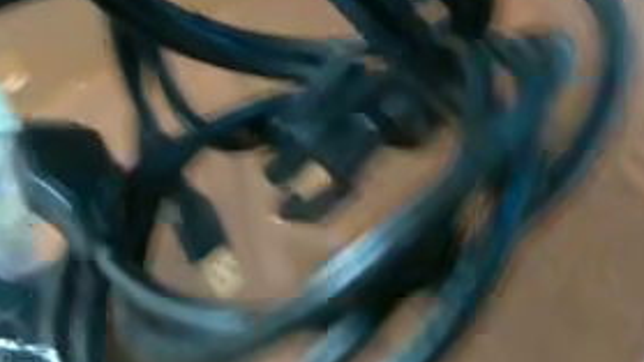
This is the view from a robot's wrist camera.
Question: What's the camera's distance to the surface at 310,35?
[A] 83.3 cm [B] 45.2 cm [C] 153.3 cm
Answer: A

Question: Figure out whether the surface at 1,8 or the surface at 589,185 is nearer the camera.
[A] the surface at 1,8 [B] the surface at 589,185
Answer: A

Question: The surface at 589,185 to the surface at 310,35, how far?
[A] 21.3 cm [B] 74.7 cm [C] 39.9 cm [D] 139.8 cm
Answer: C

Question: Report the depth value at the surface at 248,289.
[A] 111.0 cm [B] 206.8 cm [C] 59.6 cm [D] 32.0 cm
Answer: C

Question: Can you measure the surface at 248,289 to the surface at 1,8?
[A] 30.1 cm [B] 44.1 cm [C] 64.5 cm [D] 94.3 cm
Answer: B

Question: distance from camera to the surface at 601,174?
[A] 53.7 cm [B] 218.7 cm [C] 85.7 cm [D] 136.9 cm
Answer: A

